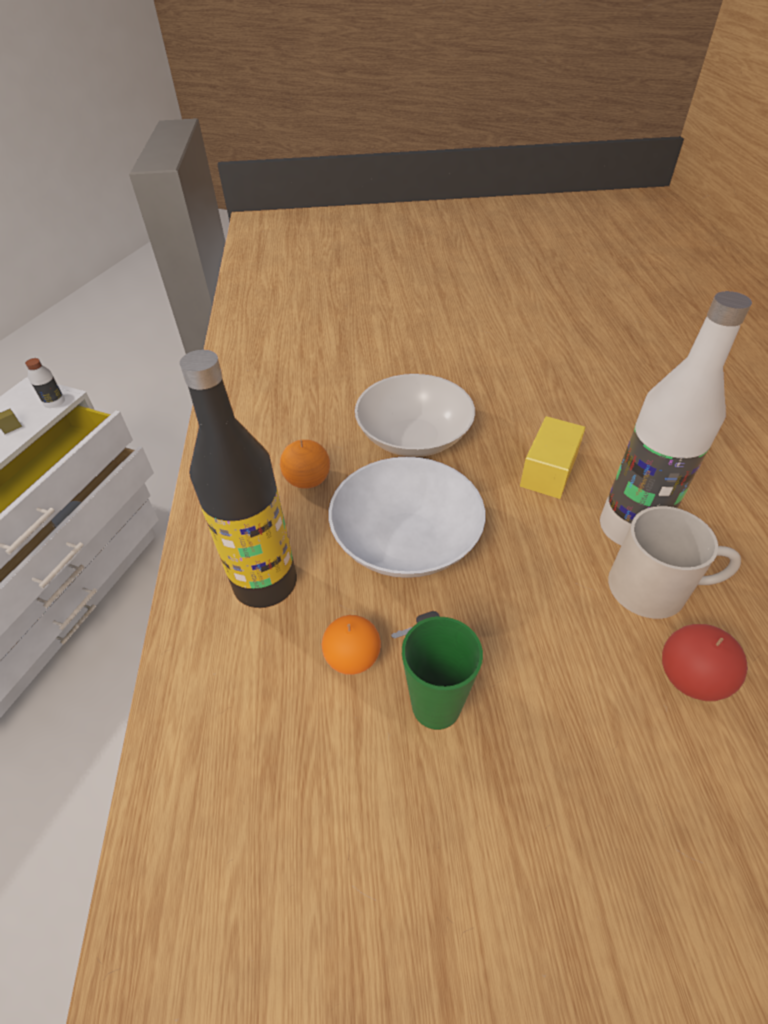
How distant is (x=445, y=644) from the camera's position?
0.546m

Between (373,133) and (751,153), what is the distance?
2.160 meters

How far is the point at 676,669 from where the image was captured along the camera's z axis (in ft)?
1.824

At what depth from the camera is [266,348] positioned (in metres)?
1.017

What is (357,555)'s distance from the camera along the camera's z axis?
680 mm

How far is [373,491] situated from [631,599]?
0.328 metres

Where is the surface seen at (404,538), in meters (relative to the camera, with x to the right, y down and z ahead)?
(0.025, 0.033, 0.721)

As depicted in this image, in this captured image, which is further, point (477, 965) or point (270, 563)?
point (270, 563)

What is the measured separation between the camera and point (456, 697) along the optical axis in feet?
1.631

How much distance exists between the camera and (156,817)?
0.519m

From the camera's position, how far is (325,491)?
2.569 ft

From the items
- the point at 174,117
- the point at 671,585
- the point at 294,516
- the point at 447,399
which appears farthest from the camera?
the point at 174,117

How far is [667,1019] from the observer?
0.422 m

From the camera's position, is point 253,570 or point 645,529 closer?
point 253,570

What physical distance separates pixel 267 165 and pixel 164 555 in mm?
1061

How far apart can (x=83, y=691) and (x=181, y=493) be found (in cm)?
94.0

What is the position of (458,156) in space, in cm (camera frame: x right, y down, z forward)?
(17.5, -83.3, 137.2)
